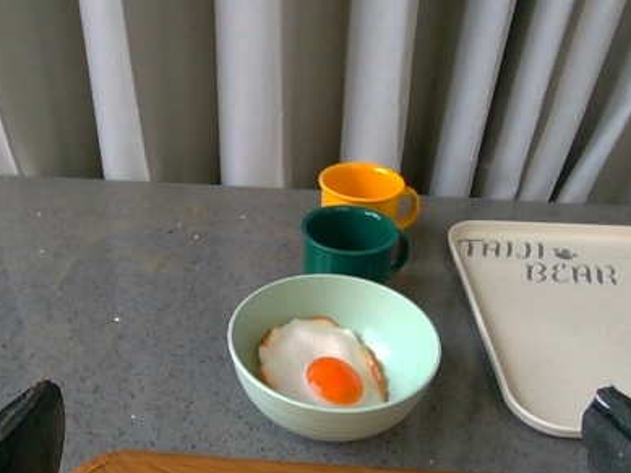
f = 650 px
which is deeper pixel (38, 379) or pixel (545, 268)
Pixel (545, 268)
Depth-wise, which is further back, pixel (393, 230) or pixel (106, 38)?
Pixel (106, 38)
In terms of depth, which comes first from the camera: pixel (300, 204) or pixel (0, 407)?
Pixel (0, 407)
